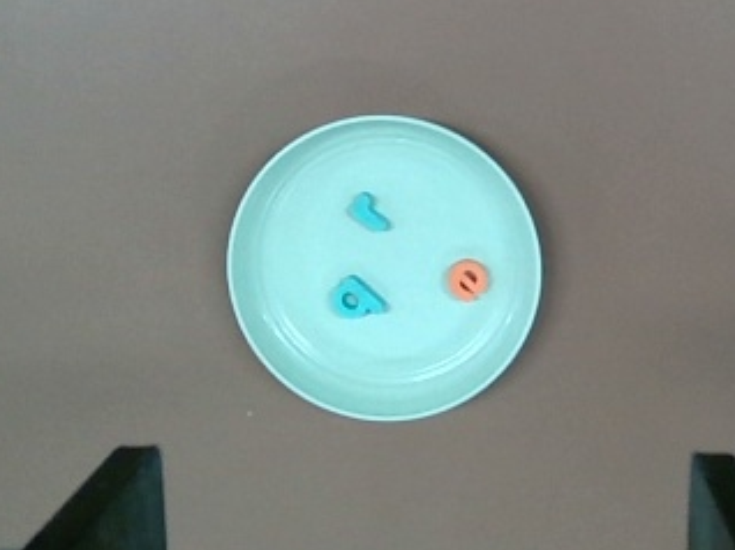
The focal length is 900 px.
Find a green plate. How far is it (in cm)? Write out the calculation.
Pixel: (407, 361)
Edge pixels: (227, 268), (539, 268)
Size in the image = 539 - 227 = 312 px
Real size ≈ 19.8 cm
Distance = focal length * real size / size in the image = 900 * 19.8 / 312 = 57.1 cm
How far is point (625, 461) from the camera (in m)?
0.60
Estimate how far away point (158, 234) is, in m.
0.59
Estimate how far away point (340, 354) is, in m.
0.59
